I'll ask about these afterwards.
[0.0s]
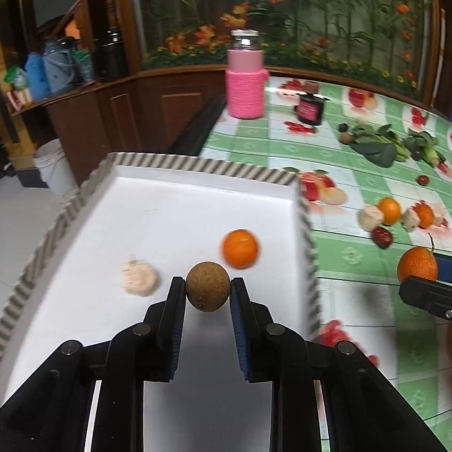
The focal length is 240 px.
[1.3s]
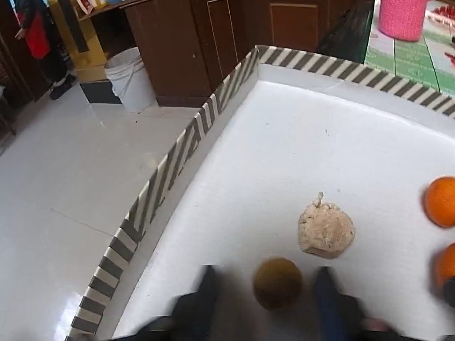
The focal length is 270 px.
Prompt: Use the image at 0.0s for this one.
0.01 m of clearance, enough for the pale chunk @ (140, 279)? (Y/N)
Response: N.

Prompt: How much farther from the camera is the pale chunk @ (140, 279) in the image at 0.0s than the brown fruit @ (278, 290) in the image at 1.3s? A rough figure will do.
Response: 0.06 m.

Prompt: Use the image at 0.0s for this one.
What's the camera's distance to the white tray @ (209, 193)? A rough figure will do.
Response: ~0.27 m.

